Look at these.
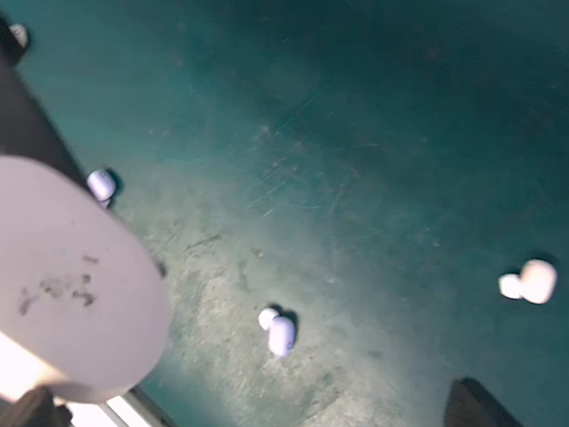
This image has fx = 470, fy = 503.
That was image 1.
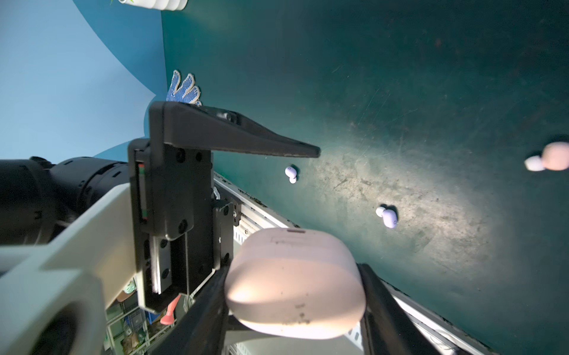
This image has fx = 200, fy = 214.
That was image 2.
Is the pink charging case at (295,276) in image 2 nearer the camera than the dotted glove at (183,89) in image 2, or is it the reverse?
The pink charging case.
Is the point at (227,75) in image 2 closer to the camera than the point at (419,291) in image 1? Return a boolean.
False
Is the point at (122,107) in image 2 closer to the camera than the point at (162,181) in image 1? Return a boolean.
False
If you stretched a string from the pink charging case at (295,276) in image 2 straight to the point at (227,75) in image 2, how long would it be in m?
0.422 metres.
